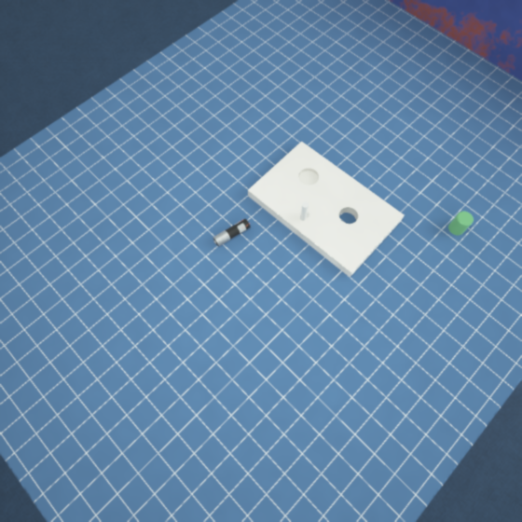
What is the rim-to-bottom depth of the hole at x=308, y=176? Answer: 0.6cm
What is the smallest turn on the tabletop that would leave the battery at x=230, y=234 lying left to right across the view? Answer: 34 degrees
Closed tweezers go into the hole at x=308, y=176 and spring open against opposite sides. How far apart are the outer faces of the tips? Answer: 2.8cm
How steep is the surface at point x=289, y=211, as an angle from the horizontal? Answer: 0 degrees
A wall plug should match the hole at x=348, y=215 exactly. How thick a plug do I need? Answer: 2.6cm
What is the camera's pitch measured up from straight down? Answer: 24 degrees
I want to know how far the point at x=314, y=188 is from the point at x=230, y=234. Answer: 13.1cm
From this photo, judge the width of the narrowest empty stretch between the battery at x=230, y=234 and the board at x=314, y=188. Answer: 3.2cm
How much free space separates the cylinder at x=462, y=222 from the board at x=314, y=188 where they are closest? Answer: 6.2cm
